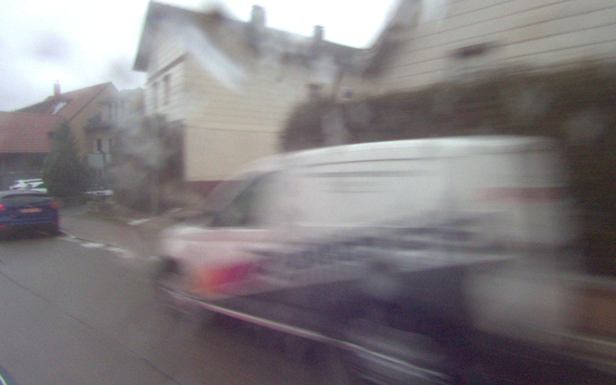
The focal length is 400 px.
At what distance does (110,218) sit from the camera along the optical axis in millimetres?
17034

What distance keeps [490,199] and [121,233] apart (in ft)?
41.2

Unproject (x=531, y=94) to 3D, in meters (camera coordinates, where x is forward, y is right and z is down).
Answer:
(5.09, 2.92, -1.24)

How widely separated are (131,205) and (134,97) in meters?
19.4

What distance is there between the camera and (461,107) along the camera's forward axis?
5.81 metres

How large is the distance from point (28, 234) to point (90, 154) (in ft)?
97.7

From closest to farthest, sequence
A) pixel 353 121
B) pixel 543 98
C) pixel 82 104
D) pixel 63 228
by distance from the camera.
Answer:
pixel 543 98 → pixel 353 121 → pixel 63 228 → pixel 82 104

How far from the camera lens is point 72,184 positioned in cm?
2282

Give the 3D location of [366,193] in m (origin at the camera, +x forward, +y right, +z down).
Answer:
(2.87, 0.43, 0.00)

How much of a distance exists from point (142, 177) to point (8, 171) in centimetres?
2868

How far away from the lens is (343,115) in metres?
7.75

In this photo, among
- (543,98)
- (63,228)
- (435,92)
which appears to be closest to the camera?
(543,98)

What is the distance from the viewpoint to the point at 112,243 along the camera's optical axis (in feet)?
35.7

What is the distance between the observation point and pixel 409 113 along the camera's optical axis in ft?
21.3

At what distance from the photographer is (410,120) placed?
6542 mm

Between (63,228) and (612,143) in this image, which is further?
(63,228)

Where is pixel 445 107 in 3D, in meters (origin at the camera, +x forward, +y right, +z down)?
(5.95, 2.09, -1.24)

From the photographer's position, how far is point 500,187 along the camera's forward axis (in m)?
2.29

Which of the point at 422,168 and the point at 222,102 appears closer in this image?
the point at 422,168

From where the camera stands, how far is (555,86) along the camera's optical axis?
496 centimetres

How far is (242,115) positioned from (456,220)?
14.8m

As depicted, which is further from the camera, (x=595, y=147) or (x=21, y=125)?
(x=21, y=125)

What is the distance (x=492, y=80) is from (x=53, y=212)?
12853mm
